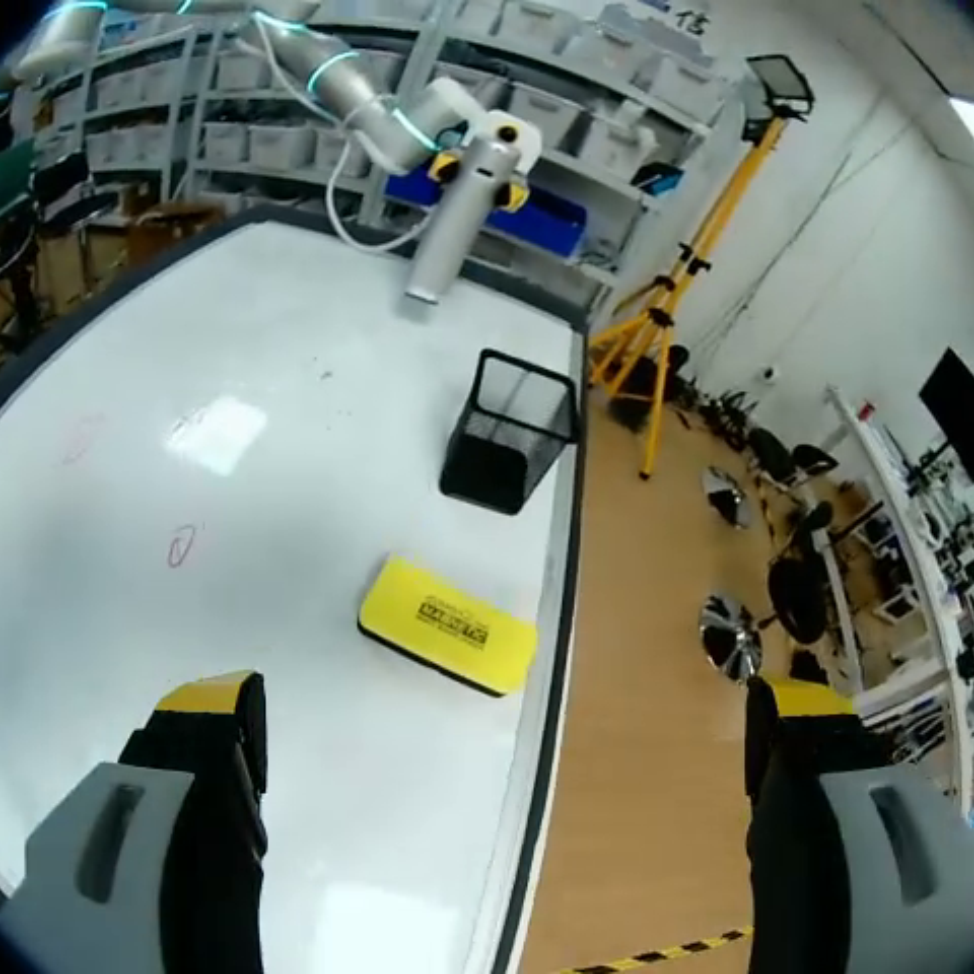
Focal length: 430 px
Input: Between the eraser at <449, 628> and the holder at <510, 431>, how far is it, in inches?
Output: Approx. 5.3 in
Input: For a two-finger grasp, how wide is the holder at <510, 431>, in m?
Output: Approx. 0.074 m
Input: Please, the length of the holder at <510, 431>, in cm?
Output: Approx. 12.2 cm
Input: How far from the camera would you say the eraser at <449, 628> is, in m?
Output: Approx. 0.250 m
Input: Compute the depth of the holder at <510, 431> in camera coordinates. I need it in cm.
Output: Approx. 28.6 cm
